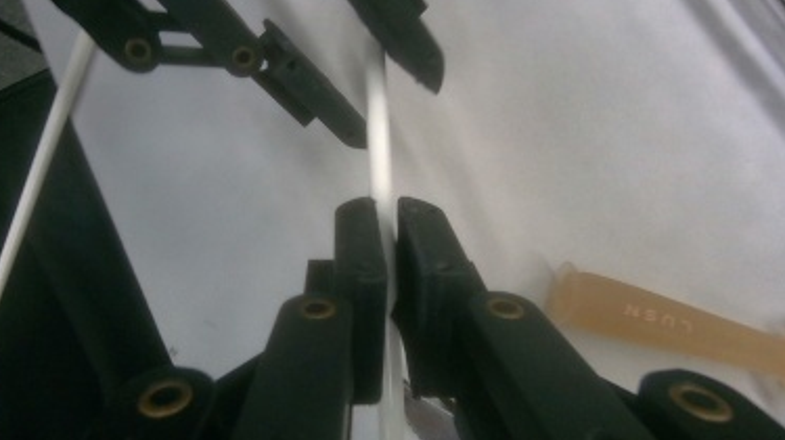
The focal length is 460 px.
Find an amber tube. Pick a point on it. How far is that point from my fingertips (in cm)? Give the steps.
Where the fingertips would meet: at (380, 230), depth: about 11.2 cm
Amber tube: at (599, 304), depth: about 13.5 cm
Forward = object depth - fingertip depth = 13.5 - 11.2 = 2.3 cm
Right of the fingertips: about 6.7 cm
Down from the fingertips: about 2.4 cm
Straight-line distance = sqrt(forward^2 + right^2 + down^2) = sqrt(2.3^2 + 6.7^2 + 2.4^2) = 7.5 cm
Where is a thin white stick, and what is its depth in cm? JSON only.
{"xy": [78, 61], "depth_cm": 18.7}
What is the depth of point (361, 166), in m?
0.167
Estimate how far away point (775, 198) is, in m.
0.149
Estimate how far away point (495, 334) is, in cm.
6.2
